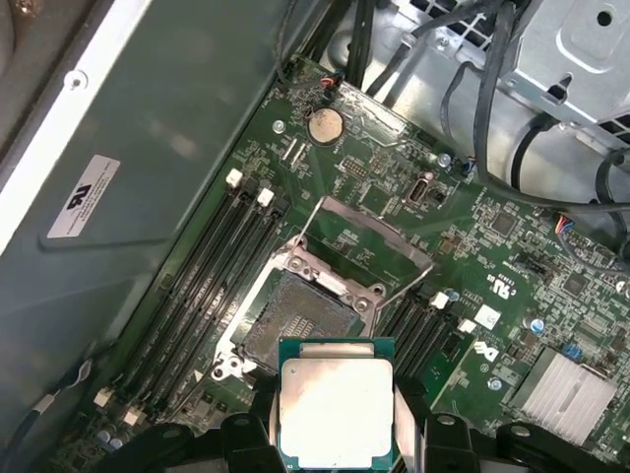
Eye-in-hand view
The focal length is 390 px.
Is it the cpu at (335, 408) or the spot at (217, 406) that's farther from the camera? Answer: the spot at (217, 406)
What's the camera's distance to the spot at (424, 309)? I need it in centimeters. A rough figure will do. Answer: 23 cm
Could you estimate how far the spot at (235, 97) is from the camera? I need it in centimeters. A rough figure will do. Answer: 20 cm
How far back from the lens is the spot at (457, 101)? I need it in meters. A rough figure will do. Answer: 0.25 m
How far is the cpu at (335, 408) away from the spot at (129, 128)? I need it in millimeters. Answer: 124 mm
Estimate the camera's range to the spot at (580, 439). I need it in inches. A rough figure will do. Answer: 9 in
